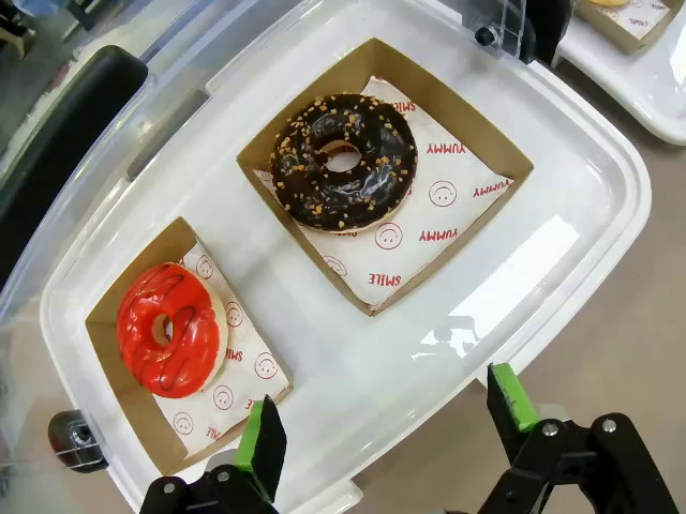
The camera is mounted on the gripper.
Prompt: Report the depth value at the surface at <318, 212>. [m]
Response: Roughly 0.227 m.

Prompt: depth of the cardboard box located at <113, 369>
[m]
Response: 0.254 m.

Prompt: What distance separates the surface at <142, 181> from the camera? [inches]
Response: Somewhere near 11.6 in.

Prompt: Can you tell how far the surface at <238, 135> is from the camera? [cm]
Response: That's 27.9 cm.

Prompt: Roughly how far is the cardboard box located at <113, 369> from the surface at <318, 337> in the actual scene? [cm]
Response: Straight line: 16.5 cm.

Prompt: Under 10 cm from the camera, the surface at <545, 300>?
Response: nope

